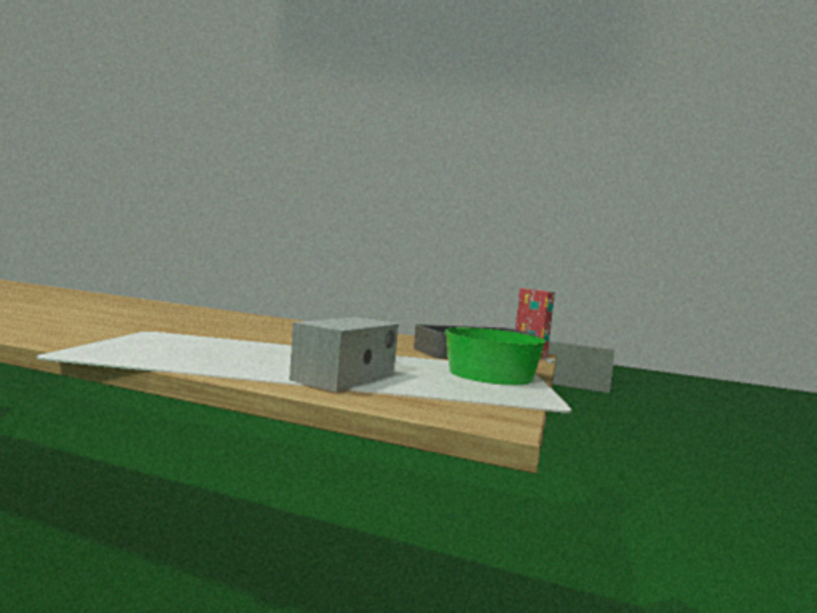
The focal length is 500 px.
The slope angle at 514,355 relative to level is 80°.
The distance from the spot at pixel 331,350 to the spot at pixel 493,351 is 21.5 cm.
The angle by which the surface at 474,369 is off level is 80°.
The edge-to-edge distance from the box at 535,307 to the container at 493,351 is 16.6 cm.
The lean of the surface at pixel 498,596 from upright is 90°.
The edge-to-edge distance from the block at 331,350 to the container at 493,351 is 7.7 cm.
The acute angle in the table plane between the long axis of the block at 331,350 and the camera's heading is 28°.
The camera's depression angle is 5°.
